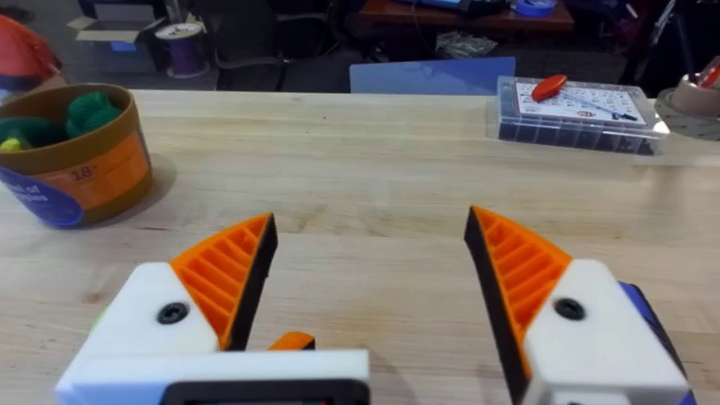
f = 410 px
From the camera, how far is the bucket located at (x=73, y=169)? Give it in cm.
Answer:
37.1 centimetres
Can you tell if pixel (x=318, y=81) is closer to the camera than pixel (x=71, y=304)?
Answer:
no
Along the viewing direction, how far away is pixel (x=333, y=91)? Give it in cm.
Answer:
152.9 centimetres
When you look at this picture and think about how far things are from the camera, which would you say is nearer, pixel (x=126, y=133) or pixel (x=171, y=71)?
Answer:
pixel (x=126, y=133)
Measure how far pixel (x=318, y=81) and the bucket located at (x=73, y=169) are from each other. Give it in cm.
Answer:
127.8 centimetres
